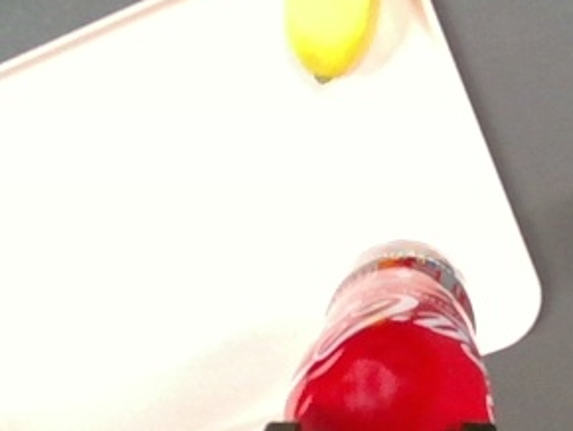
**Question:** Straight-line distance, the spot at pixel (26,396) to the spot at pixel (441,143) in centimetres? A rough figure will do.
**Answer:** 30

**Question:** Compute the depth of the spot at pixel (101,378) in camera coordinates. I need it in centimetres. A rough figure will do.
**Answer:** 49

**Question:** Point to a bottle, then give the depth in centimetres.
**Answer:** (390,410), 14 centimeters

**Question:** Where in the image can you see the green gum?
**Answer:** Not in this picture.

